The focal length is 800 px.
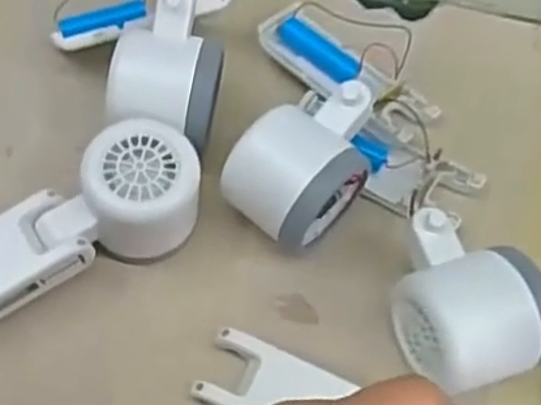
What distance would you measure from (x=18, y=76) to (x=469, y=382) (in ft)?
0.949

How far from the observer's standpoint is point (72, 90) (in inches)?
17.65

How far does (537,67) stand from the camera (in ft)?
1.604

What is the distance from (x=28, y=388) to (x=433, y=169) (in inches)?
9.30

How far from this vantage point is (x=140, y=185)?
37.6 centimetres

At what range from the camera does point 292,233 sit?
1.288ft

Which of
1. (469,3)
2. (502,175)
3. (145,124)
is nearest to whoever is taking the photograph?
(145,124)

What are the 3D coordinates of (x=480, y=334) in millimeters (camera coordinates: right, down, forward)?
(90, 58, 364)

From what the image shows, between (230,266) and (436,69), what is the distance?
0.170m

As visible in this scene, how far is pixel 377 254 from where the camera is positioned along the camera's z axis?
1.402ft

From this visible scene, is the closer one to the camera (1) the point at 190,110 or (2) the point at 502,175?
(1) the point at 190,110

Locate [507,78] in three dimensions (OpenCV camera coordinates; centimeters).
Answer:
(13.0, -6.8, 48.5)

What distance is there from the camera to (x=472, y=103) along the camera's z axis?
0.475 meters

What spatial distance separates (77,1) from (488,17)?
0.236 meters

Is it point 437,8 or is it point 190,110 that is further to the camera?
point 437,8

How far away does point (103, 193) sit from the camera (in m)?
0.373

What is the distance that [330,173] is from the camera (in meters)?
0.387

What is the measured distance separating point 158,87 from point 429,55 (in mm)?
169

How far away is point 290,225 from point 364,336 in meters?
0.069

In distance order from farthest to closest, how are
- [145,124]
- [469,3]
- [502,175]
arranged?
[469,3] > [502,175] > [145,124]

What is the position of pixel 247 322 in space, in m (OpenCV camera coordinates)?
(-0.012, 0.060, 0.400)

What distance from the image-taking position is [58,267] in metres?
0.372
